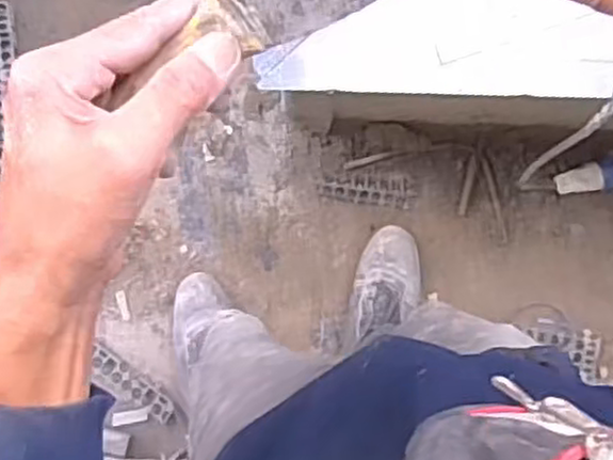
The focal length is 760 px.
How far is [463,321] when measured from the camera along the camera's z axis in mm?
808

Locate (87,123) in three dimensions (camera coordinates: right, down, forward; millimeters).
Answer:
(-84, -41, 286)

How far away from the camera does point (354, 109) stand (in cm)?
133.8

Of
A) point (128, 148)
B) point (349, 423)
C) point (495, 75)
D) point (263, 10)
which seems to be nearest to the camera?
point (128, 148)

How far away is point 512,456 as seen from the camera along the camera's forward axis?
241 millimetres

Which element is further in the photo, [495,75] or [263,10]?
[495,75]

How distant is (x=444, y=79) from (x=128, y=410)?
88.0 cm

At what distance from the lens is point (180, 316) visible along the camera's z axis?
4.549 ft

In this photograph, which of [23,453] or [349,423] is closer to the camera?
[23,453]

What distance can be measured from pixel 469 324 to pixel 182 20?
1.828ft

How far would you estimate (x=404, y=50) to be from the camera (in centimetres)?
85.9

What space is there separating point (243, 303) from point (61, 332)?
1.146 m

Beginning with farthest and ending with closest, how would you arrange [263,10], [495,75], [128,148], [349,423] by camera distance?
1. [495,75]
2. [349,423]
3. [263,10]
4. [128,148]

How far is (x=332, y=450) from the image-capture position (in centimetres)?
40.8

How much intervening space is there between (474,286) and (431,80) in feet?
2.274

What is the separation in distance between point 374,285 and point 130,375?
47.9 centimetres

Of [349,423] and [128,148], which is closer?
[128,148]

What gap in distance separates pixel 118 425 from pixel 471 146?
826mm

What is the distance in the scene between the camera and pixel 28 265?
0.947 feet

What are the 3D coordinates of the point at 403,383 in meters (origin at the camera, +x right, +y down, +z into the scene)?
(0.053, 0.084, 0.432)

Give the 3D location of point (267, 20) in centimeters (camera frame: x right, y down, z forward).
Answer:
(-1.6, -8.6, 30.5)

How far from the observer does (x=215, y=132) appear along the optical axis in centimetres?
145.5

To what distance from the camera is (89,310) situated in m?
0.320
